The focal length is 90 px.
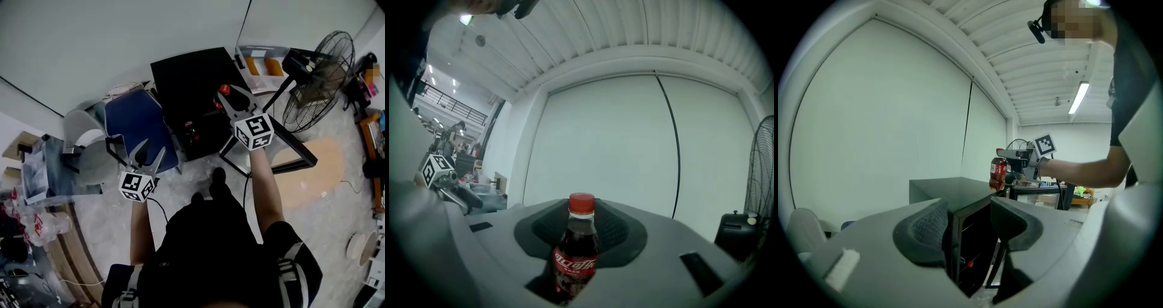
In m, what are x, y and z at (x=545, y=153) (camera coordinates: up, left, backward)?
(0.019, 0.464, -1.108)

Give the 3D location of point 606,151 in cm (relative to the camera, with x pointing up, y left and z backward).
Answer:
(2.9, -21.9, -80.6)

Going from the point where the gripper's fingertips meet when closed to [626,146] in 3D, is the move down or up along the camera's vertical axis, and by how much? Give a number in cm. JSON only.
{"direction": "up", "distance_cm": 12.3}

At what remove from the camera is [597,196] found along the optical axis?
74.3cm

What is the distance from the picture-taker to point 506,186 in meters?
0.974

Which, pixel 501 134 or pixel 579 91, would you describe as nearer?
pixel 579 91

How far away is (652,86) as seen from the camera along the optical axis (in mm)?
745

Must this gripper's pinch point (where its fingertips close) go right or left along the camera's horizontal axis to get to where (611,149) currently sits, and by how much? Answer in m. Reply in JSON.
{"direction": "right", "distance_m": 0.272}

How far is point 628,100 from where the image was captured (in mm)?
829

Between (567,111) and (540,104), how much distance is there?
0.591 meters

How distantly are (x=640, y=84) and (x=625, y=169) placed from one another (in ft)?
3.328

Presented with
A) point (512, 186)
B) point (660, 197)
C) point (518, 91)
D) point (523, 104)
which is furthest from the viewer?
point (518, 91)

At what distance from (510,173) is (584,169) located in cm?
97.0

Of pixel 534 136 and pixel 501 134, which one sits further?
pixel 501 134

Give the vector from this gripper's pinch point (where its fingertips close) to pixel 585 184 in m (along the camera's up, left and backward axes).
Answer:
(-0.226, -0.036, -0.702)

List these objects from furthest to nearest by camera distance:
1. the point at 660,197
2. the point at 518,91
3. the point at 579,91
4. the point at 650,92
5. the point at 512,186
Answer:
the point at 518,91 > the point at 579,91 > the point at 512,186 > the point at 650,92 > the point at 660,197

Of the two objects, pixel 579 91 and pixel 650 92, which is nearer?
pixel 650 92

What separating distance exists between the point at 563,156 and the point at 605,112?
2.127 feet

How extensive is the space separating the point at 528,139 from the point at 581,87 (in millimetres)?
1086

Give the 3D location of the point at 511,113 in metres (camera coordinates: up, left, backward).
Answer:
(0.876, 1.526, -1.575)

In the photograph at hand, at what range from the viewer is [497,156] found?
1.359m

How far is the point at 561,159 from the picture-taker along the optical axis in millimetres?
983

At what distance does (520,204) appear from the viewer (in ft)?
2.795

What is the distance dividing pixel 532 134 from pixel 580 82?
1.069m

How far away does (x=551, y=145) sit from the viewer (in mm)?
1102

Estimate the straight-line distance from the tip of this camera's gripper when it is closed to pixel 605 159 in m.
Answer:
0.719

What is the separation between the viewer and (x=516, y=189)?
3.381 feet
